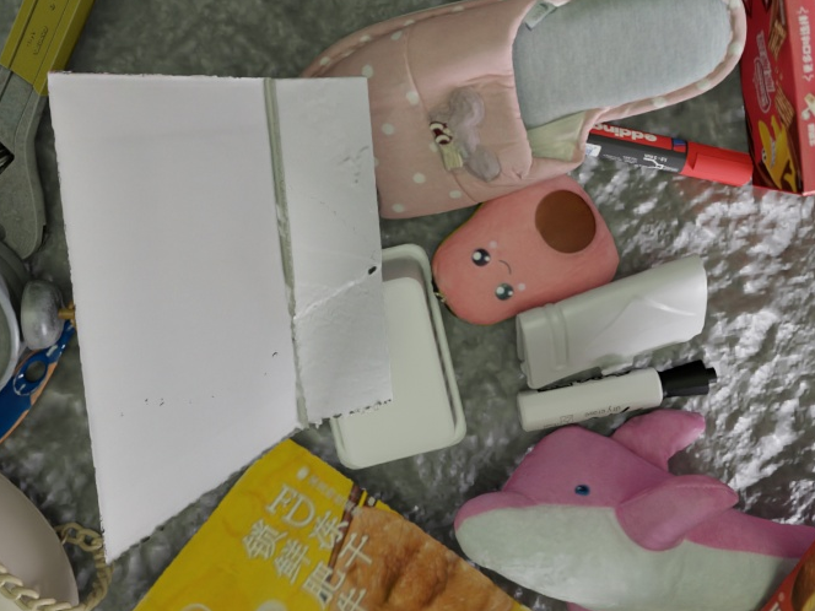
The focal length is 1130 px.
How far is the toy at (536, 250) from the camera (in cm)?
67.0
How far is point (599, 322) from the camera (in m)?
0.65
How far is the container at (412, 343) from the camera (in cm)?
66.6
